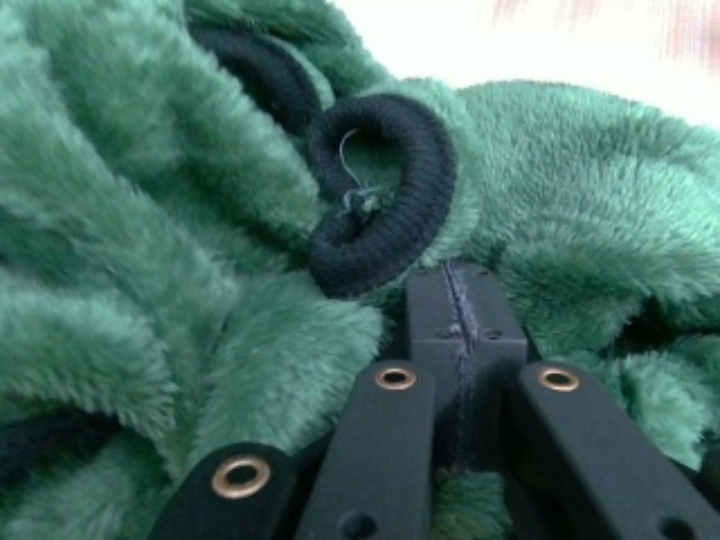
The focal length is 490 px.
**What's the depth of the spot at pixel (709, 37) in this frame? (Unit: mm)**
Close to 192 millimetres.

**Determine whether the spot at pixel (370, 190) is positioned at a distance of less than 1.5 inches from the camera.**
no

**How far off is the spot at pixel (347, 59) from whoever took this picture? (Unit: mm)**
Roughly 129 millimetres.

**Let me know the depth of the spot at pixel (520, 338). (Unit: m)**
Looks like 0.075 metres.

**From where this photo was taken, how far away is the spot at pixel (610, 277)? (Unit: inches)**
3.2 inches from the camera.

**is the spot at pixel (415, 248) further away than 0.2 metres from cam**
no

